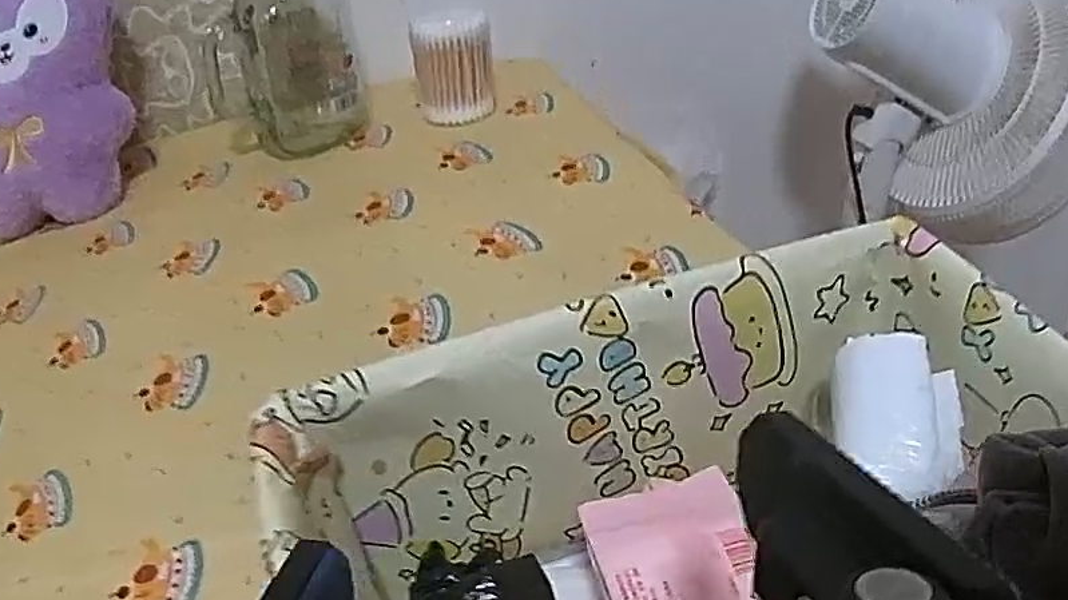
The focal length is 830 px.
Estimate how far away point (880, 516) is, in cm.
8.5
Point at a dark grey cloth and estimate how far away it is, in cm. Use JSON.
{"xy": [1060, 521], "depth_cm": 12.7}
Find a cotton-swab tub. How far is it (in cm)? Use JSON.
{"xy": [452, 66], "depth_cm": 53.7}
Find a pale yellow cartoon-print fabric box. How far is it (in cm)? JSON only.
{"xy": [524, 380], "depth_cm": 20.2}
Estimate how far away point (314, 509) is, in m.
0.175
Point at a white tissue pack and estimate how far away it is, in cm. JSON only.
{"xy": [886, 402], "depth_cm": 20.1}
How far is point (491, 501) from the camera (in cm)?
21.8
